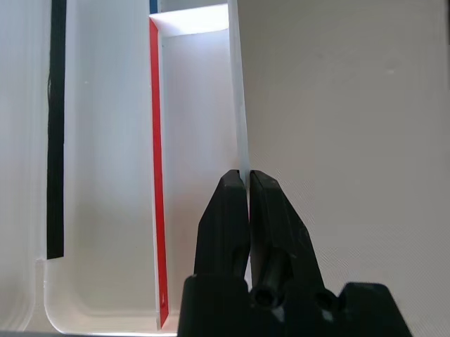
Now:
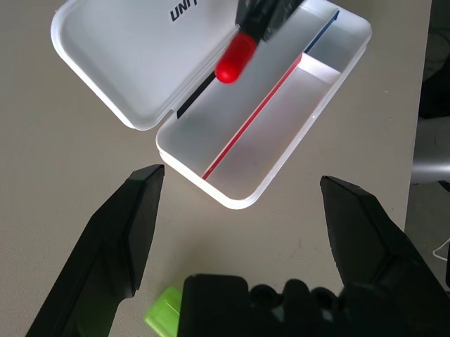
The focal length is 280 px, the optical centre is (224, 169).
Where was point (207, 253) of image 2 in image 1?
out of view
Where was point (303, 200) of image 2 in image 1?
hidden
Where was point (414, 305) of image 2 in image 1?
on the gripper
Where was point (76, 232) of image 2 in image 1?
out of view
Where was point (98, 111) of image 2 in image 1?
out of view
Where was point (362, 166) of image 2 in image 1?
[383, 225]
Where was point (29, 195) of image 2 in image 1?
out of view
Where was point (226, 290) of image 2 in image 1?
on the gripper
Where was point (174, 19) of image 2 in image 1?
out of view
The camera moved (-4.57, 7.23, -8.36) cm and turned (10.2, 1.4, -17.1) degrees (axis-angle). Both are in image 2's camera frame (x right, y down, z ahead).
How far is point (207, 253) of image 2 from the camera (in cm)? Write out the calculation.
Same point in image 1: out of view, so can't triangulate
Depth ≈ 18.9 cm
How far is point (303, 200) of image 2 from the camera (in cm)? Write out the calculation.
Same point in image 1: hidden, so can't triangulate
Depth ≈ 20.0 cm
